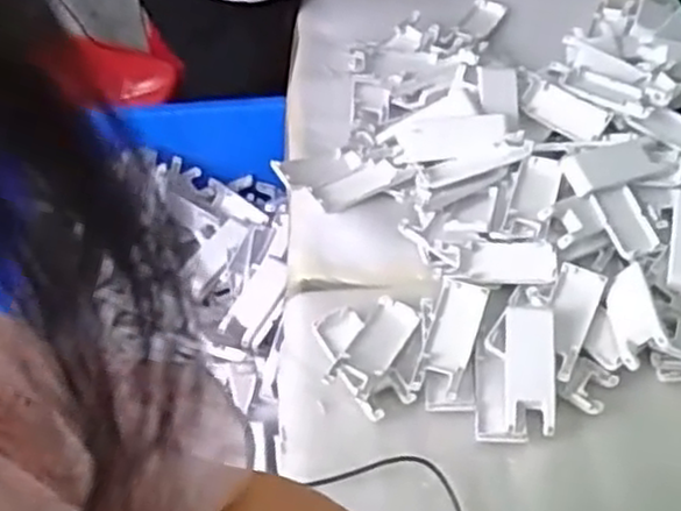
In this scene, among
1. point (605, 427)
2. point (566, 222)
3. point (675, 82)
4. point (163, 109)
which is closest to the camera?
point (605, 427)

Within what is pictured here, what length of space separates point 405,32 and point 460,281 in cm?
33.8

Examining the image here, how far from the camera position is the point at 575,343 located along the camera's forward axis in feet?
2.12

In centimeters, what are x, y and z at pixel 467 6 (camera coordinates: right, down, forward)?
(14.3, -28.0, 93.0)

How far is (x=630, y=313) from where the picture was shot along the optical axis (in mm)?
652

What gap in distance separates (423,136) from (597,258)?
197 millimetres

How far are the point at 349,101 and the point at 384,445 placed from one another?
37.9 cm

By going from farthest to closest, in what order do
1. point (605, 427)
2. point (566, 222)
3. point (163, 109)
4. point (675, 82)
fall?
point (163, 109), point (675, 82), point (566, 222), point (605, 427)

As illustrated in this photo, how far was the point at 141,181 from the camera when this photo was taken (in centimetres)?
100.0

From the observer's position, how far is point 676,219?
70.9 cm

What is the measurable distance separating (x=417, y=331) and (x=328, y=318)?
7.6 centimetres

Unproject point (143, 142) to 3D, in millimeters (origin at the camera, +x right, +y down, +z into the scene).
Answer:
(-236, -135, 1008)

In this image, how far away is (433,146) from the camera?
77.6 cm

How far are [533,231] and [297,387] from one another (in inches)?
9.33

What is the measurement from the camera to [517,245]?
70.4cm

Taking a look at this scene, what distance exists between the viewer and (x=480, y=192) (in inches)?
29.26

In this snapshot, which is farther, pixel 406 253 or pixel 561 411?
pixel 406 253

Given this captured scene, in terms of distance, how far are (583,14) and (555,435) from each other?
0.51 meters

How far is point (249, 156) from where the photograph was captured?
3.293 feet

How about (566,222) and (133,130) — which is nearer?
(566,222)

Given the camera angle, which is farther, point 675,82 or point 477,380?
point 675,82

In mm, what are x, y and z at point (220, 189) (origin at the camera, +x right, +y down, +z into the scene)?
(-146, -81, 1017)

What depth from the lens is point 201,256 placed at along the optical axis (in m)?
1.00
